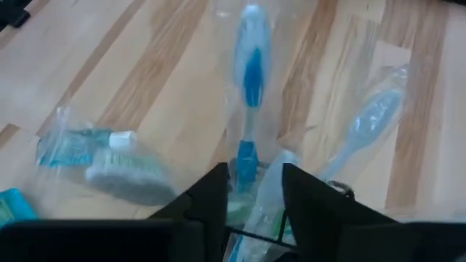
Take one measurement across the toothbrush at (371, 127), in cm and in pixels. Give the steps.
Real size ≈ 3.0 cm
Opposite edges: (357, 116), (380, 134)
Size in the image = √((380 - 357)² + (134 - 116)²) = 29 px
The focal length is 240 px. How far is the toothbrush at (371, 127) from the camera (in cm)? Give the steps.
Distance = focal length × real size / size in the image = 240 × 3.0 / 29 = 24.8 cm
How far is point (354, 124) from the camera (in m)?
0.259
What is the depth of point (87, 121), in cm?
25.8
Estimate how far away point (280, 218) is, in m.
0.126
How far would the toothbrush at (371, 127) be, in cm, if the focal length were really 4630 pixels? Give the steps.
Distance = focal length × real size / size in the image = 4630 × 3.0 / 29 = 479.0 cm
